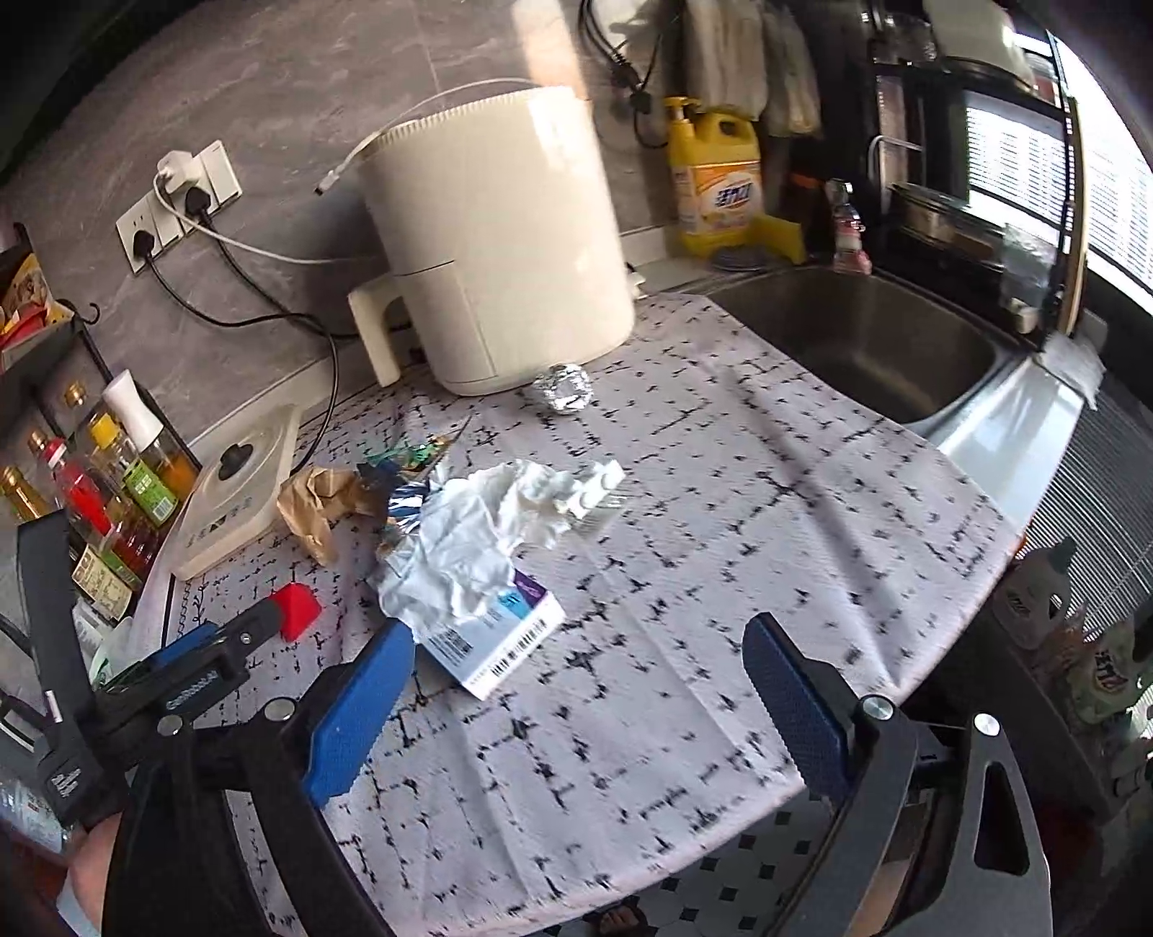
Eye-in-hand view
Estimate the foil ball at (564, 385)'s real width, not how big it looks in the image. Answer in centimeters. Looks like 4.4 cm.
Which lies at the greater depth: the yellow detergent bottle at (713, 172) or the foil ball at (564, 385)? The yellow detergent bottle is more distant.
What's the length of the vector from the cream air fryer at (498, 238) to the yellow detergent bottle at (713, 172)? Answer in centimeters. It's about 38.4 cm.
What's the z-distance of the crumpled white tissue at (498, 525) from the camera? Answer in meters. I'd estimate 0.268 m.
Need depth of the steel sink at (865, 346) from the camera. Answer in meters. It's about 0.510 m away.
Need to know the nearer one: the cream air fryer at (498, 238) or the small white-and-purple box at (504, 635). The small white-and-purple box is closer.
